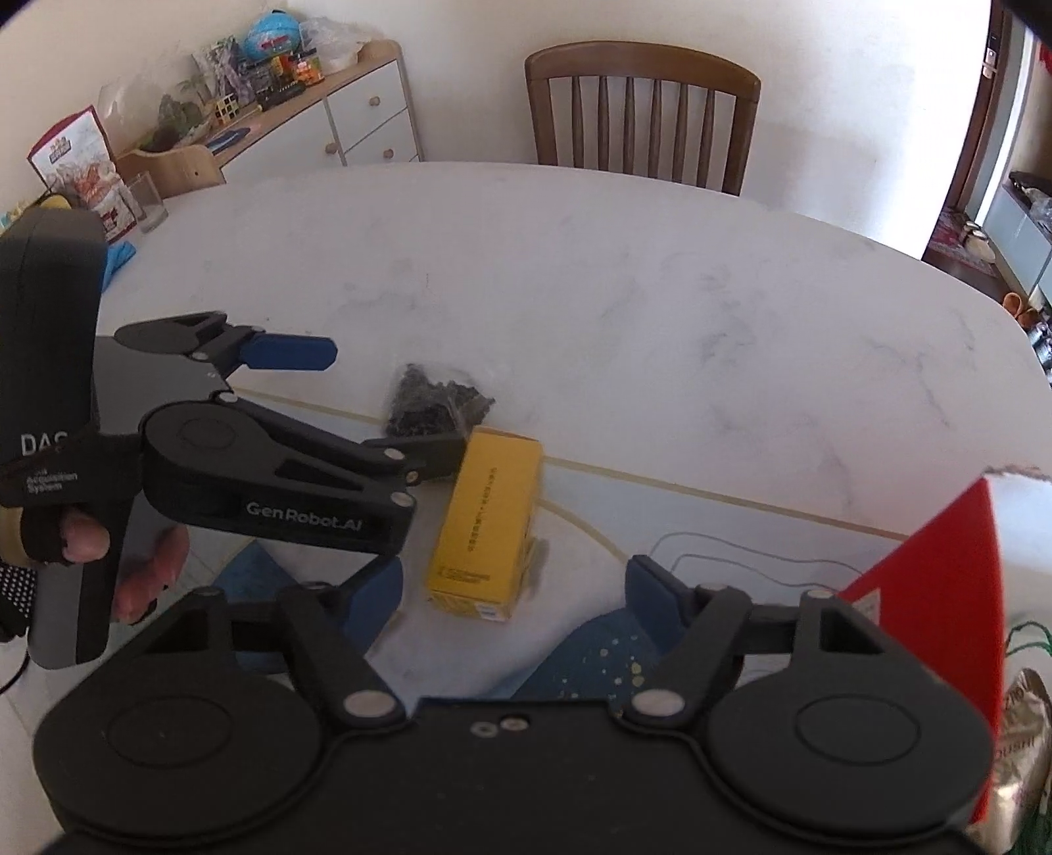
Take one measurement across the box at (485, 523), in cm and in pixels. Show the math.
Actual span ≈ 3.3 cm
Opposite edges: (447, 511), (530, 538)
Span in pixels = √((530 − 447)² + (538 − 511)²) = 87 px
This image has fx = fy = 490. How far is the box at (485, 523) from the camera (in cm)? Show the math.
Depth = focal length × actual span ÷ span in pixels = 490 × 3.3 ÷ 87 = 18.6 cm
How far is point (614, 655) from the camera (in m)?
0.179
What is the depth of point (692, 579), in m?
0.192
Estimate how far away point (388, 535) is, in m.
0.146
